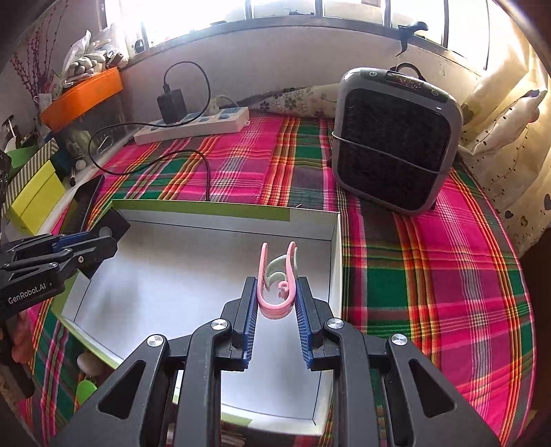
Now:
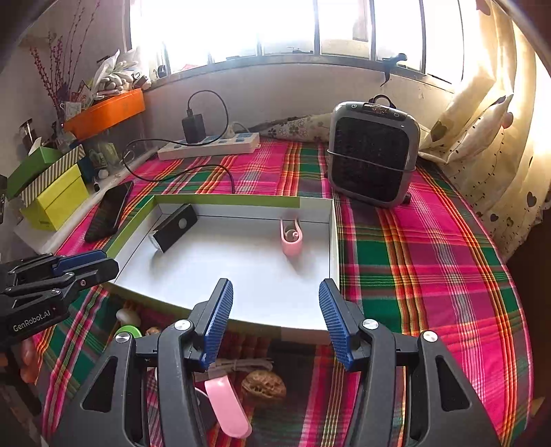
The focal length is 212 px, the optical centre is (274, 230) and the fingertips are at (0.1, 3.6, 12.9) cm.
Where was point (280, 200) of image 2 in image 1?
[266, 210]
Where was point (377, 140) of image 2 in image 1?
[403, 125]
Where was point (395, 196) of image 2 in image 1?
[423, 204]
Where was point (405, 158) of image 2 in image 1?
[442, 154]
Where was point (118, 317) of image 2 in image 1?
[79, 365]
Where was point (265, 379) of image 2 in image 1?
out of view
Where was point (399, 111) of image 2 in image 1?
[437, 88]
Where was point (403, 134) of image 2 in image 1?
[441, 120]
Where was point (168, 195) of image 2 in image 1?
[130, 198]
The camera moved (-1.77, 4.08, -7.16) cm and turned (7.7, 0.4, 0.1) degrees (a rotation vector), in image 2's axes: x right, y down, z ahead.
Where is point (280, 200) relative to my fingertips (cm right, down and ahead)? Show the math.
Match in image 1: (266, 210)
Lens distortion: small
Corrected for the turn = (266, 210) rotated by (-7.7, -0.4, -0.1) degrees = (265, 239)
Disparity in y = 239 − 200 = 39 px
Pixels from centre = 239 − 230 = 9 px
Depth = (focal length × move down − pixels from centre × move ahead) ÷ disparity = (212 × 4.08 − 9 × (-7.16)) ÷ 39 = (864.96 − (-64.44)) ÷ 39 = 929.4 ÷ 39 = 23.8 cm
Right of the camera = (x − centre x) × depth ÷ focal length = (280 − 274) × 23.8 ÷ 212 = 0.7 cm
Down from the camera = (y − centre y) × depth ÷ focal length = (200 − 230) × 23.8 ÷ 212 = -3.4 cm
Offset = (right, down, depth) − fingertips = (0.7, -3.4, 23.8) − (0.1, 3.6, 12.9) = (0.6, -7.0, 10.9) cm
Is that point where the fingertips would close? no
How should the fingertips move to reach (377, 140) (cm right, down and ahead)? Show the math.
Match in image 1: (403, 125)
Lens distortion: too large to triangulate
Depth by eye ≈ 21.2 cm
Right of the camera ≈ 12.2 cm
Down from the camera ≈ -10.6 cm
Offset = (right, down, depth) − fingertips = (12.2, -10.6, 21.2) − (0.1, 3.6, 12.9) = (12.1, -14.2, 8.3) cm
Is that point where the fingertips would close? no
